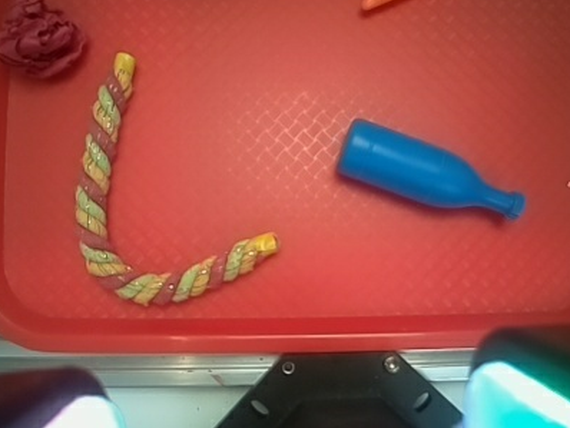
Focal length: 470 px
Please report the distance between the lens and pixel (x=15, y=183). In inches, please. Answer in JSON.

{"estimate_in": 11.1}

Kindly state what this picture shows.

The picture shows several objects, including a blue bottle-shaped item and a twisted multicoloured item, lying on a red tray in front of a gripper.

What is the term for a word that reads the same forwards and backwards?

Such a word is called a palindrome.

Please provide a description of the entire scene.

A red tray with a textured surface holds a blue bottle-shaped object, a twisted multicoloured rope-like item bent into a curve, and a crumpled dark red object near a corner. A small part of an orange item is visible at the top edge. Parts of a dark gripper appear along the bottom of the view.

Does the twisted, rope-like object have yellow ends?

Yes, both of its ends are yellow.

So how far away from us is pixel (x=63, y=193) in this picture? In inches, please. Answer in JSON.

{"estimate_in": 11.0}

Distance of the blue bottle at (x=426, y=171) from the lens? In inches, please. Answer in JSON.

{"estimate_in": 9.8}

